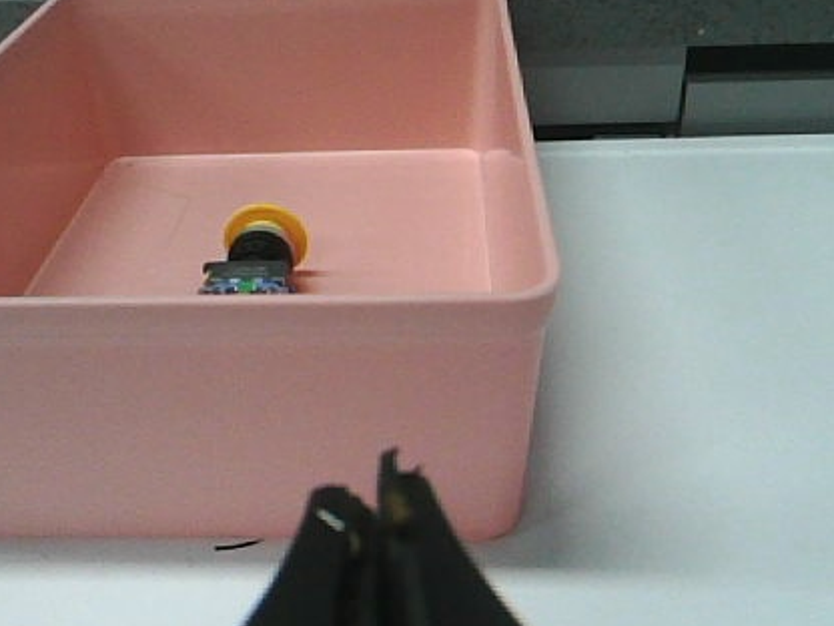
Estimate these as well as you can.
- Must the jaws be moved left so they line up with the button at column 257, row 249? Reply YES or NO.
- YES
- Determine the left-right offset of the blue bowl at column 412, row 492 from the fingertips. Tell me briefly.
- I don't see the blue bowl anywhere in the frame.
